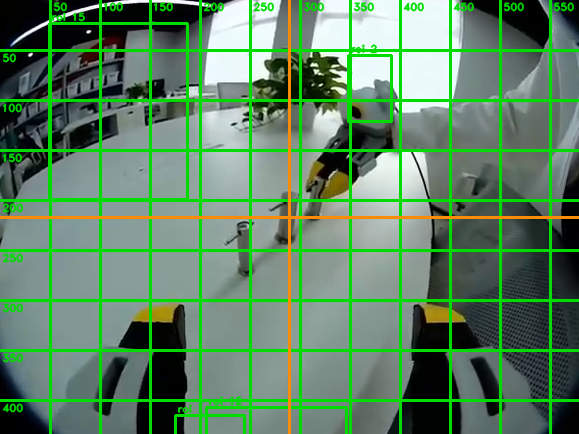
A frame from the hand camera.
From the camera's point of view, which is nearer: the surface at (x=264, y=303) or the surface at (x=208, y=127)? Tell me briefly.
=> I'd say the surface at (x=264, y=303).
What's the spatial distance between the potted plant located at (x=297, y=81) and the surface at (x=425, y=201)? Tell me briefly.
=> 648 millimeters
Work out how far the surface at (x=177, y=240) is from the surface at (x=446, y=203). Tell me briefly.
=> Close to 2538 millimeters.
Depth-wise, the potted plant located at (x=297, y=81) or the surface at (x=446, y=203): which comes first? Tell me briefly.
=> That would be the potted plant located at (x=297, y=81).
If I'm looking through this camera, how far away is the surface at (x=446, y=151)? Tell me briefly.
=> The depth is 267 millimeters.
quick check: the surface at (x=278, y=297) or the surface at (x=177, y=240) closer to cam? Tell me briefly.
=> The surface at (x=278, y=297) is in front.
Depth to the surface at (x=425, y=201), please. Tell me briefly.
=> Close to 436 millimeters.
